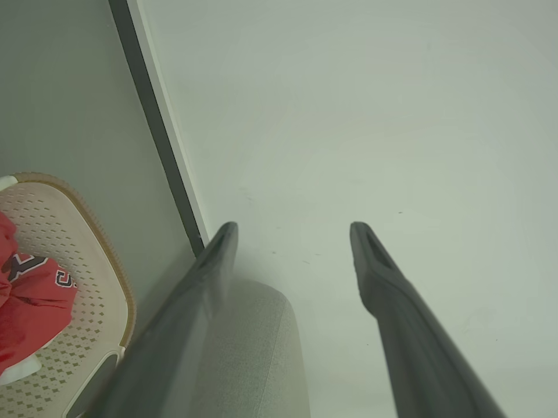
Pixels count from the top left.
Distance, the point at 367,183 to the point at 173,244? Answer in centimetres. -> My estimate is 55.4 centimetres.
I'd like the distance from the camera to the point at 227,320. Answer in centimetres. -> The camera is 65.5 centimetres from the point at 227,320.
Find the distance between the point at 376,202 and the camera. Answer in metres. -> About 0.668 metres.
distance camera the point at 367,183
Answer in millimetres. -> 647 millimetres.
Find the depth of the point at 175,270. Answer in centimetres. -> Its depth is about 80.7 centimetres.
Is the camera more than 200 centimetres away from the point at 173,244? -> No
